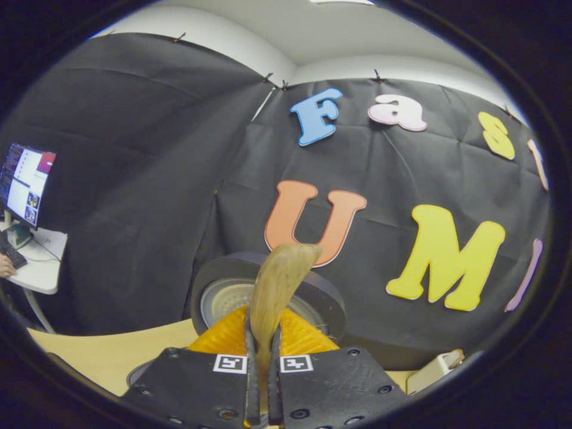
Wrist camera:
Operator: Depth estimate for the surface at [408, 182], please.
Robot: 533 mm
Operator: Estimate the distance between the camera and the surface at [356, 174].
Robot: 637 mm
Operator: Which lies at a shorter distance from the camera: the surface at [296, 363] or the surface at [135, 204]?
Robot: the surface at [296, 363]
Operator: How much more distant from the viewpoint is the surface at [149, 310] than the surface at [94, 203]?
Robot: 129 mm
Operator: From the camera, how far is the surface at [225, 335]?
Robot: 85 mm
